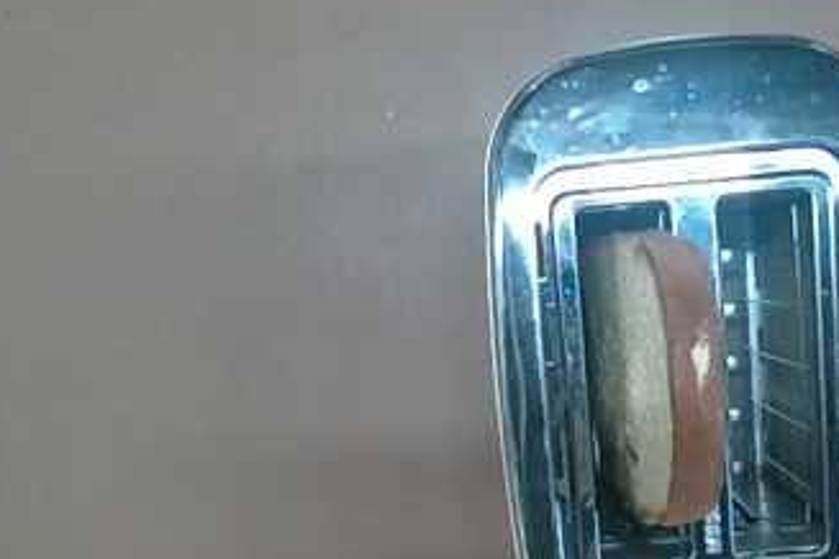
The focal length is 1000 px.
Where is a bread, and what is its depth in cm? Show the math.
Position in the image: (647, 291)
Edges: (645, 231), (669, 523)
Span in pixels = √((669 − 645)² + (523 − 231)²) = 293 px
Real span ≈ 10.0 cm
Depth = focal length × real span / span in pixels = 1000 × 10.0 / 293 = 34.1 cm
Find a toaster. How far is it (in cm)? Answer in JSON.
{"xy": [740, 144], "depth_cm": 35.8}
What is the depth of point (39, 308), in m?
0.559
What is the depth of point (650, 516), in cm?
36.1
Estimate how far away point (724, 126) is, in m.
0.357
